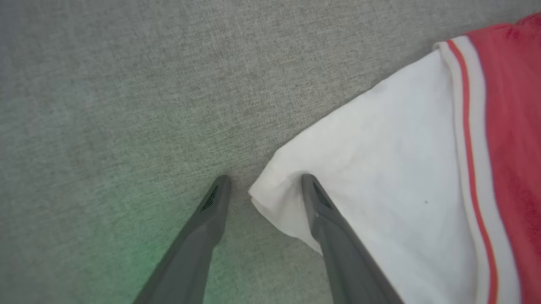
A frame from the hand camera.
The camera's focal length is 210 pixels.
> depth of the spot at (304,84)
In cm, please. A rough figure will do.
10 cm
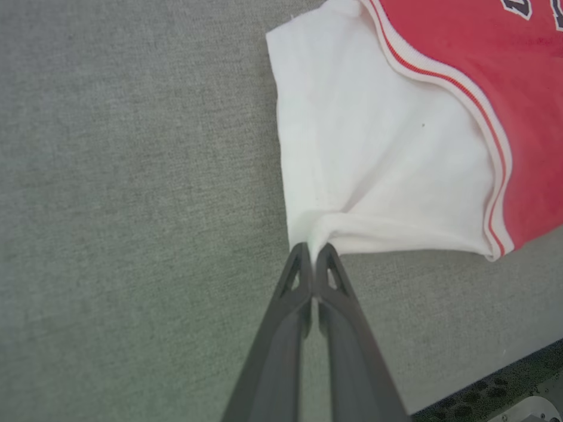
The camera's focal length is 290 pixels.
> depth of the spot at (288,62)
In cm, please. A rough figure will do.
13 cm
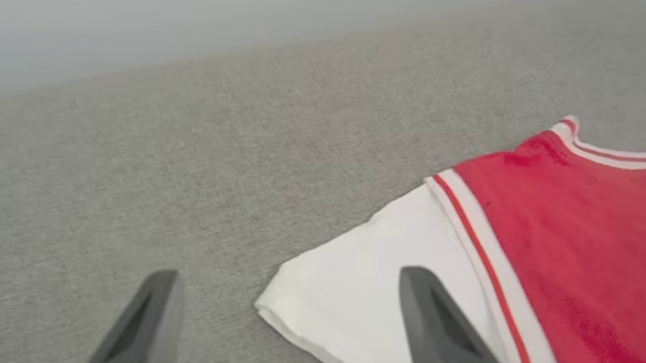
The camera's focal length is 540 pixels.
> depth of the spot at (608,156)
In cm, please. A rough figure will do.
34 cm
